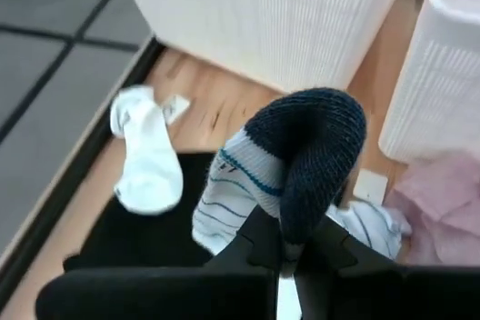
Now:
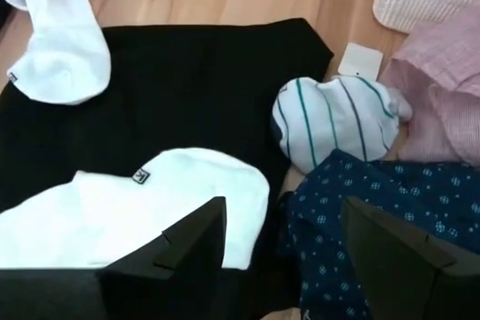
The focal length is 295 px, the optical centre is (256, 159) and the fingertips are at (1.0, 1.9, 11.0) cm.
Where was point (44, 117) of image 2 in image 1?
[133, 226]
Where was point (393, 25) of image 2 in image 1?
[394, 157]
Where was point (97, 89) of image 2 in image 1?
[173, 203]
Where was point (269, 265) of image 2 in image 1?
out of view
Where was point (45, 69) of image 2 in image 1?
[138, 187]
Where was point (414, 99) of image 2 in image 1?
[413, 218]
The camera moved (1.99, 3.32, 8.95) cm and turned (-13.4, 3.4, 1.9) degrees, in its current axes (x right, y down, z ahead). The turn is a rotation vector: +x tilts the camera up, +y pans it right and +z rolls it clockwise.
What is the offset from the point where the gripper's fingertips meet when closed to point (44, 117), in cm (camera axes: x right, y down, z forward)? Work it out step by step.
In image 1: (133, 226)
Lens distortion: small
Without the rotation = (133, 226) rotated by (13.4, -3.4, -1.9) degrees = (117, 161)
Parallax in x = 117 − 44 = 73 px
Pixels from centre = 117 − 256 = -139 px
Depth = (focal length × move right − pixels from centre × move ahead) / parallax = (295 × 1.99 − (-139) × 8.95) / 73 = (587.05 − (-1244.05)) / 73 = 1831.1 / 73 = 25.1 cm
Right of the camera ≈ -18.3 cm
Down from the camera ≈ -3.6 cm
From the fingertips = (right, down, depth) − fingertips = (-18.3, -3.6, 25.1) − (1.0, 1.9, 11.0) = (-19.3, -5.5, 14.1) cm
Would the fingertips close on that exact spot? no
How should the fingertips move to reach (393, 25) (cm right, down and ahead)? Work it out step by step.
In image 1: (394, 157)
Lens distortion: small
Without the rotation = (394, 157) rotated by (13.4, -3.4, -1.9) degrees = (376, 83)
Parallax in y = 83 − 25 = 58 px
Pixels from centre = 83 − 159 = -76 px
Depth = (focal length × move down − pixels from centre × move ahead) / parallax = (295 × 3.32 − (-76) × 8.95) / 58 = (979.4 − (-680.2)) / 58 = 1659.6 / 58 = 28.6 cm
Right of the camera ≈ 13.3 cm
Down from the camera ≈ -13.2 cm
From the fingertips = (right, down, depth) − fingertips = (13.3, -13.2, 28.6) − (1.0, 1.9, 11.0) = (12.3, -15.1, 17.6) cm
Would the fingertips close on that exact spot? no
